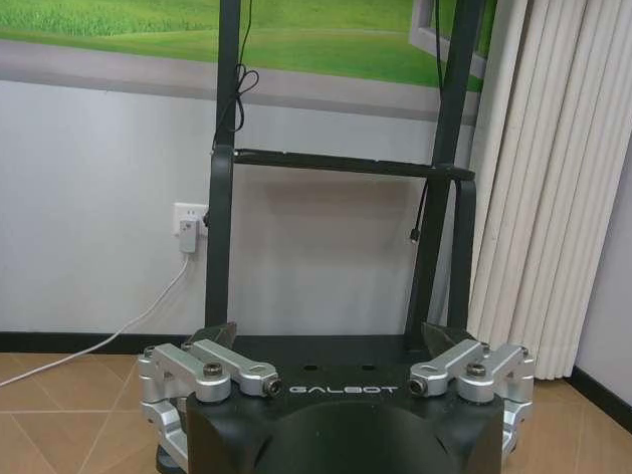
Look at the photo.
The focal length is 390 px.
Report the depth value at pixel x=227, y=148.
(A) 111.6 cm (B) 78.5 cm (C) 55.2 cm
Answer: (B) 78.5 cm
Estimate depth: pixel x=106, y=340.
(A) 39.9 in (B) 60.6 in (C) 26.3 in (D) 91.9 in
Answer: (A) 39.9 in
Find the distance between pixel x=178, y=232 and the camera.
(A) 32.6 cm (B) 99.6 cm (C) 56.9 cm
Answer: (B) 99.6 cm
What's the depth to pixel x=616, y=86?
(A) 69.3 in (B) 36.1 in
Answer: (B) 36.1 in
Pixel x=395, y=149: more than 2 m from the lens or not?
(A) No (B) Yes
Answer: (A) No
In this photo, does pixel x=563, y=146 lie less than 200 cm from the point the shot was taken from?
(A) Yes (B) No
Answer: (A) Yes
